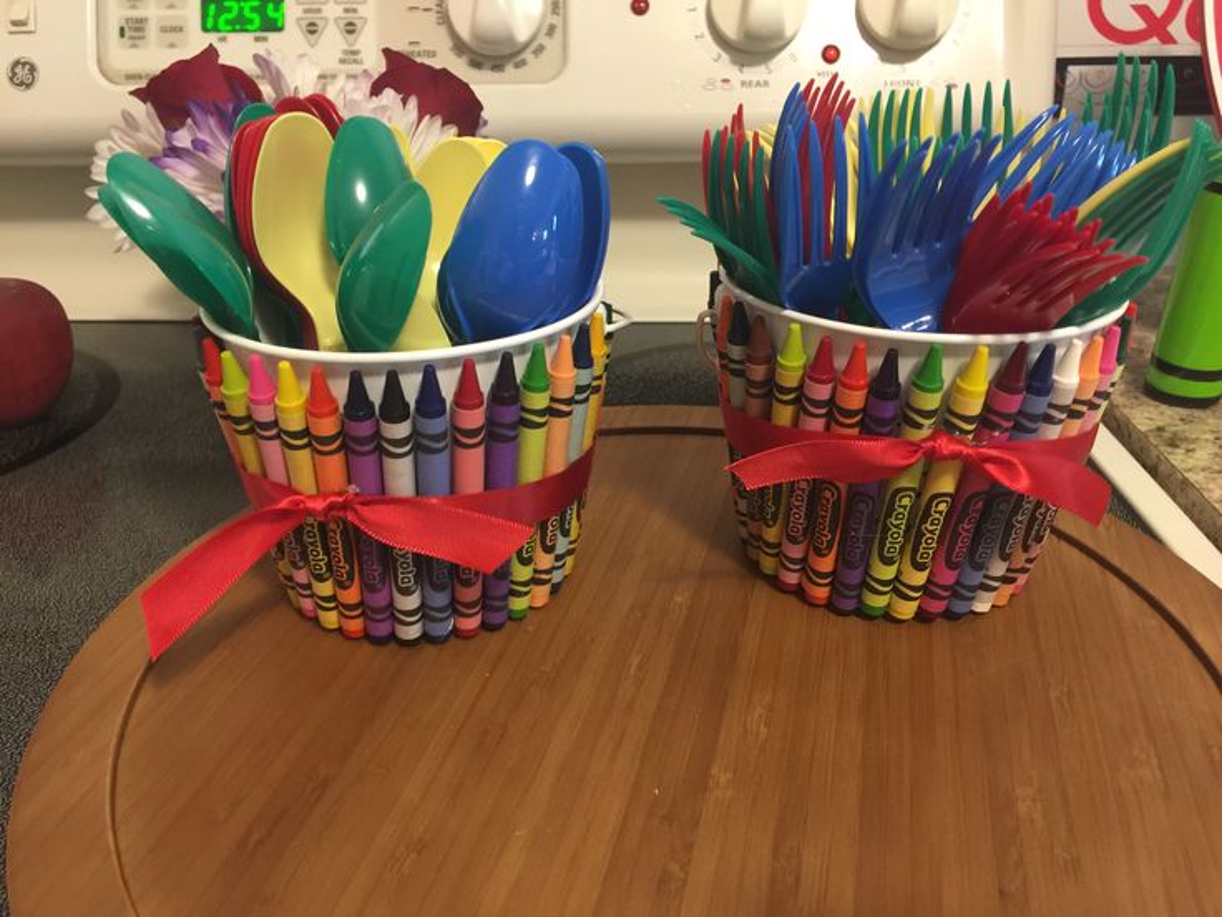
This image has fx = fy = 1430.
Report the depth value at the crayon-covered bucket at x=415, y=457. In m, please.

Around 0.460 meters

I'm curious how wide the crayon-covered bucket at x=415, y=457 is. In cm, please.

Around 11.2 centimeters

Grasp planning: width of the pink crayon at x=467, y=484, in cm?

Around 0.9 centimeters

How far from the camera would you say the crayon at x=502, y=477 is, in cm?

Around 47.4 centimeters

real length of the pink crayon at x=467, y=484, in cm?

Around 8.8 centimeters

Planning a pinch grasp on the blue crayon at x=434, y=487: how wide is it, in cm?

Around 0.9 centimeters

